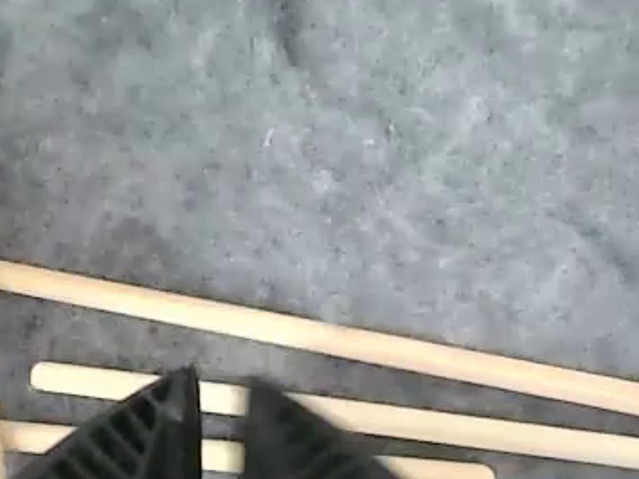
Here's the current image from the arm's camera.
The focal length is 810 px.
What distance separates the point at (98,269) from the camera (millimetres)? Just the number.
155
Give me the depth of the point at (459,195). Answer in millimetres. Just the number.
152
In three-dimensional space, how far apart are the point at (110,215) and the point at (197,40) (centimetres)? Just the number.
3.8
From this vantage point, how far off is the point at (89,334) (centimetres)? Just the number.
15.4
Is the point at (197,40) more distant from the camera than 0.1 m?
Yes.
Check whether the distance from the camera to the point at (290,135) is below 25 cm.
Yes.
